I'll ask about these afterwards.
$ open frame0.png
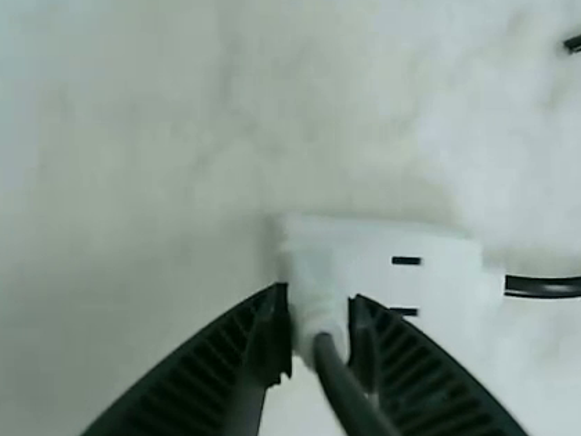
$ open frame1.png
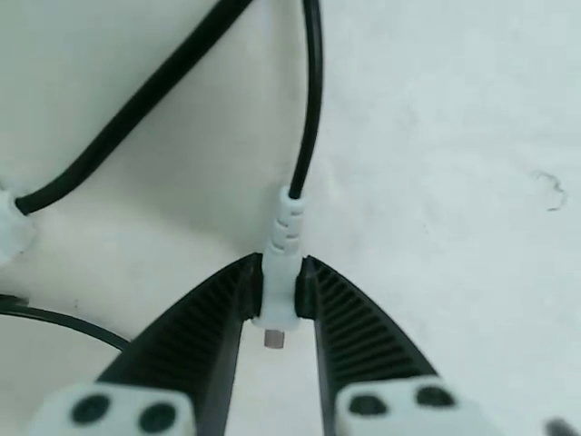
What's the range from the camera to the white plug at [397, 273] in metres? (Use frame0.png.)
Approx. 0.157 meters
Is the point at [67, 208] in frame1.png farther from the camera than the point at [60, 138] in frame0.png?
Nope
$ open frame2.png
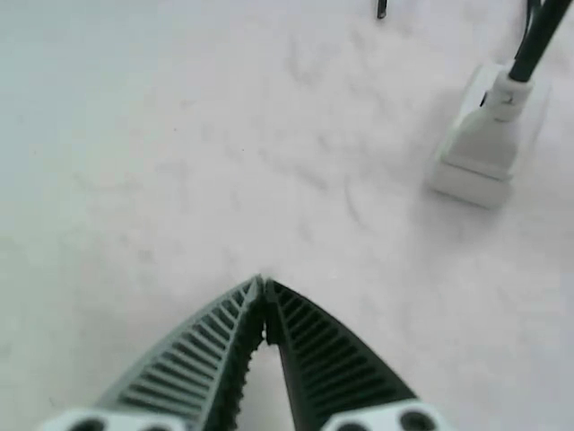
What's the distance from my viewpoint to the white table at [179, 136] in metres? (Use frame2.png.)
Approx. 0.198 meters
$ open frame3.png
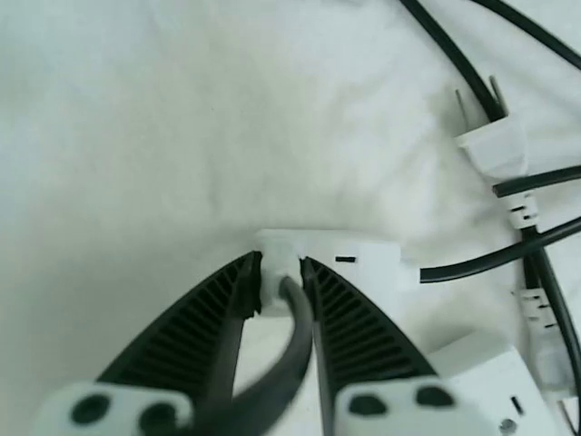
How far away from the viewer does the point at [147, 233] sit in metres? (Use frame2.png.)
Approx. 0.187 meters
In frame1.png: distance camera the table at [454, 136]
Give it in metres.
Approx. 0.106 meters
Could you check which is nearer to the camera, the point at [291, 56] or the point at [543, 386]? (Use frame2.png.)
The point at [543, 386]
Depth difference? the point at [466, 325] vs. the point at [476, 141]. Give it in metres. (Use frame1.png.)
Approx. 0.046 meters
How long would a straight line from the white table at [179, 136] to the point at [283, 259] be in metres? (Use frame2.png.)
Approx. 0.083 meters
